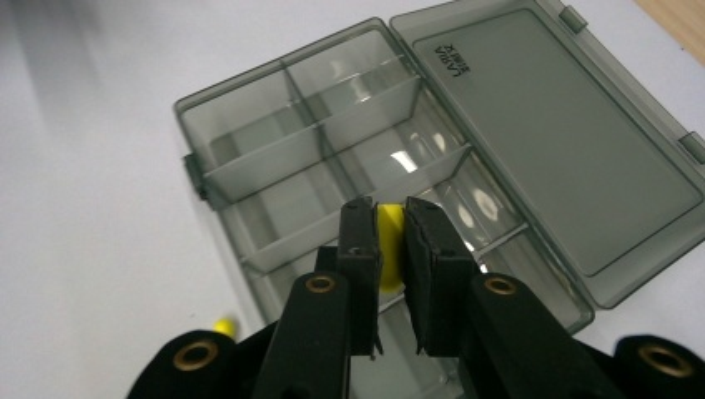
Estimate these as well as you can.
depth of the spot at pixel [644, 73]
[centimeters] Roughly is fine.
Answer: About 25 cm
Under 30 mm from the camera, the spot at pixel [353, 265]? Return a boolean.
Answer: False
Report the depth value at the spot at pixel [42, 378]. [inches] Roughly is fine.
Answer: About 7 in
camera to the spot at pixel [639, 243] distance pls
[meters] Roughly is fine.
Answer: About 0.20 m
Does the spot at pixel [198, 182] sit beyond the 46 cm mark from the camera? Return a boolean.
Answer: False
